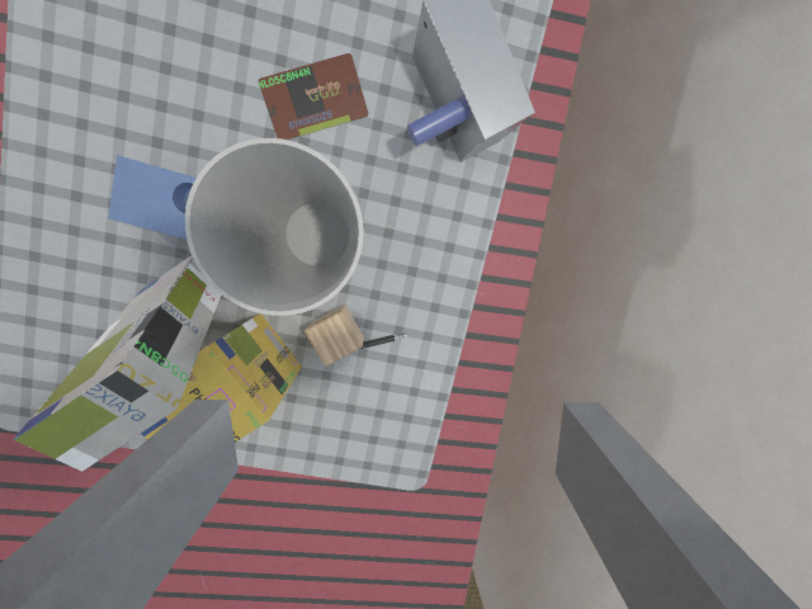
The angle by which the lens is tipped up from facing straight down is 11 degrees.
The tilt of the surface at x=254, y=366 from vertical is 0 degrees.
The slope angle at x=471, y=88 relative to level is 1 degree.
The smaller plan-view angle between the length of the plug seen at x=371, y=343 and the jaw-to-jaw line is 13 degrees.
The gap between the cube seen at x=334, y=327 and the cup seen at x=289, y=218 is 34 millimeters.
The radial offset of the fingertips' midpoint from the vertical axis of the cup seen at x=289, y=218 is 86 millimeters.
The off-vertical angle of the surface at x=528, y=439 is 0 degrees.
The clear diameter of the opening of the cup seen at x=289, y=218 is 92 millimeters.
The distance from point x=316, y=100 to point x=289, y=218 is 107 millimeters.
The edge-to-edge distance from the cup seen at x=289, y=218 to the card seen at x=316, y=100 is 56 millimeters.
